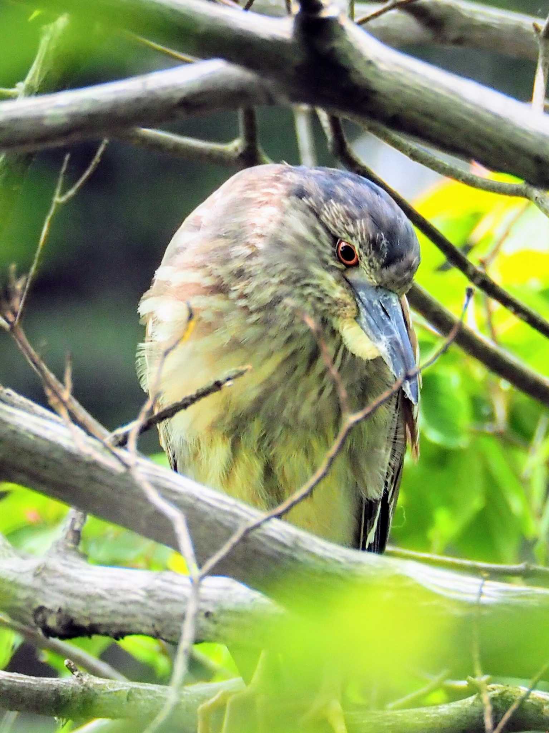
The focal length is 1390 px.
Give the depth of the bird relative to the camera.
(A) 70 centimeters
(B) 35 centimeters
(C) 137 centimeters
=> (A) 70 centimeters
What is the distance between the spot at pixel (350, 626) and the spot at pixel (441, 410), measured point to point?
(A) 27 centimeters
(B) 16 centimeters
=> (A) 27 centimeters
At what distance from the camera does the spot at pixel (425, 532) appear?
(A) 45 centimeters
(B) 72 centimeters
=> (B) 72 centimeters
Is the spot at pixel (350, 626) farther from the camera than the spot at pixel (441, 410)?
(A) Yes
(B) No
=> (B) No
From this vantage point, how far off is the spot at pixel (423, 516)?
(A) 131 centimeters
(B) 72 centimeters
(C) 39 centimeters
(D) 22 centimeters
=> (B) 72 centimeters
Judging from the image, how far is the spot at pixel (423, 516) from the bird at (269, 330)?
(A) 25 centimeters
(B) 13 centimeters
=> (B) 13 centimeters
